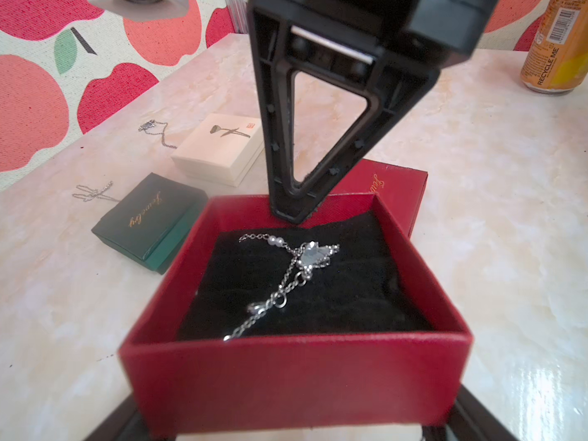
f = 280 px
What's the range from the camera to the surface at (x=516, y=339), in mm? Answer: 194 millimeters.
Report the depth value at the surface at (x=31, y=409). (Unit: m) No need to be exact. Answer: 0.23 meters.
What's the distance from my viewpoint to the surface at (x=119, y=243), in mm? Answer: 268 millimeters.
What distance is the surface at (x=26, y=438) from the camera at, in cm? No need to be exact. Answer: 22 centimeters.
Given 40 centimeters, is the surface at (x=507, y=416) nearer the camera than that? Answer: Yes.
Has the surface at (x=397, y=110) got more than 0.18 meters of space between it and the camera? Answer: No.
